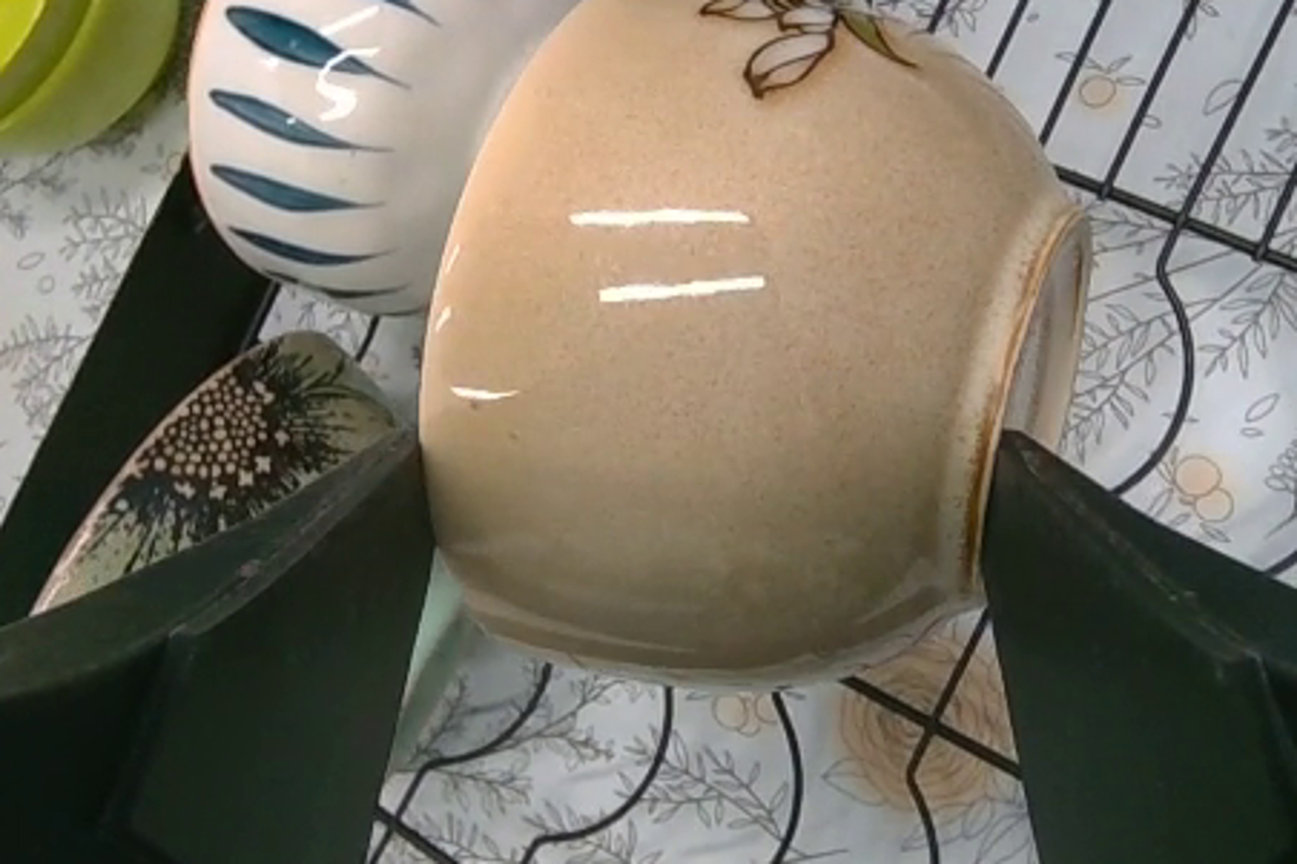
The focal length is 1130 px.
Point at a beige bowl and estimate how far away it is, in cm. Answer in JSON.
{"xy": [764, 259], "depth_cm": 13.1}
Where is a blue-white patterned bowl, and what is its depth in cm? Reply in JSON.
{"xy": [383, 1], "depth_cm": 20.9}
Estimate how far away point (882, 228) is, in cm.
13.4
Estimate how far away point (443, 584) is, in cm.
24.3
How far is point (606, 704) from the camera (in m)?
0.298
